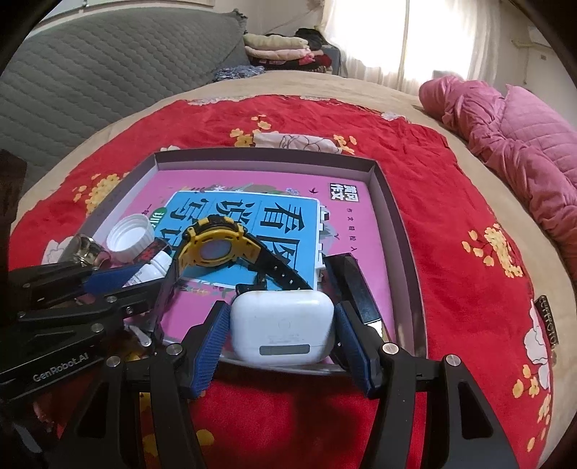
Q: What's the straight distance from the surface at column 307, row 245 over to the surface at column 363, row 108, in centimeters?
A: 54.9
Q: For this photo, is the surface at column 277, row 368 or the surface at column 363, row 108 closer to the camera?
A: surface at column 277, row 368
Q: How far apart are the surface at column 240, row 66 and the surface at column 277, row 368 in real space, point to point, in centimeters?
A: 170.7
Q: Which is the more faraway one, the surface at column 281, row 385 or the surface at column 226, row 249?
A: surface at column 226, row 249
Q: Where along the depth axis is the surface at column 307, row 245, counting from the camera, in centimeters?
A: 18.6
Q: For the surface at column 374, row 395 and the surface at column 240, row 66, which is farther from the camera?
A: surface at column 240, row 66
